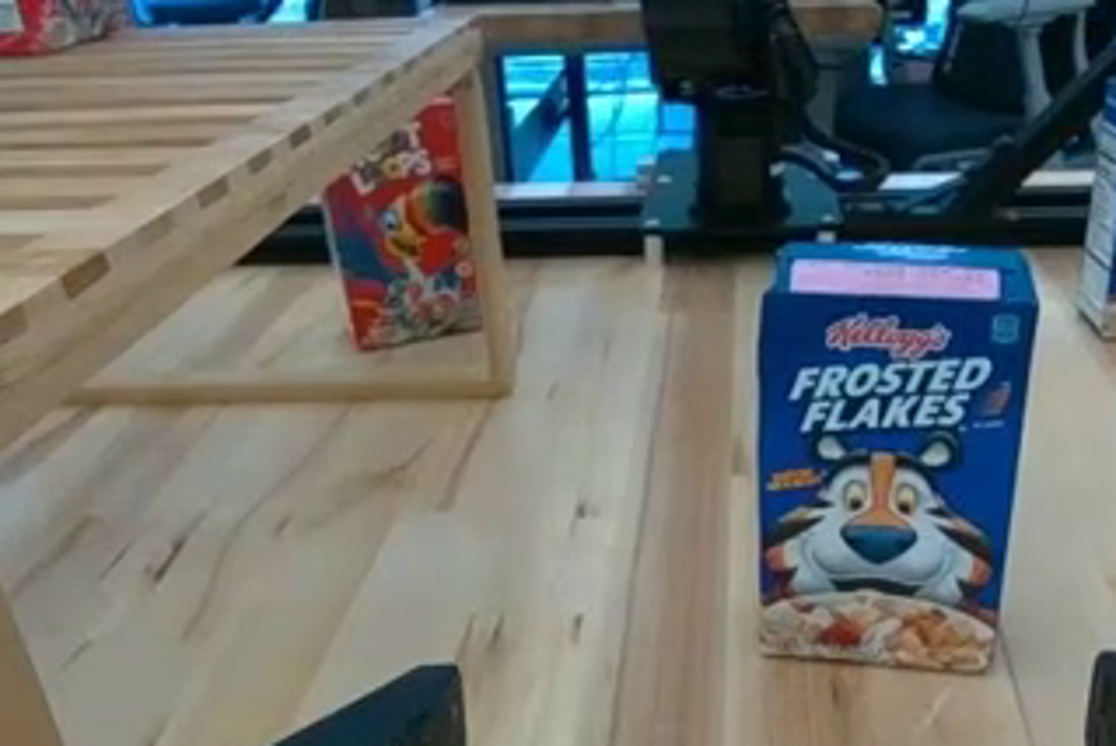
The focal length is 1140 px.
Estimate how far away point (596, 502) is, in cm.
47.2
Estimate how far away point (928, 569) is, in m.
0.350
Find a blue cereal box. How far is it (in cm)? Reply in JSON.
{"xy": [893, 323], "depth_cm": 31.4}
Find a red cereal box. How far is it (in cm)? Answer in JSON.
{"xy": [397, 218], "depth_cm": 59.8}
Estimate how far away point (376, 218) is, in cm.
59.7
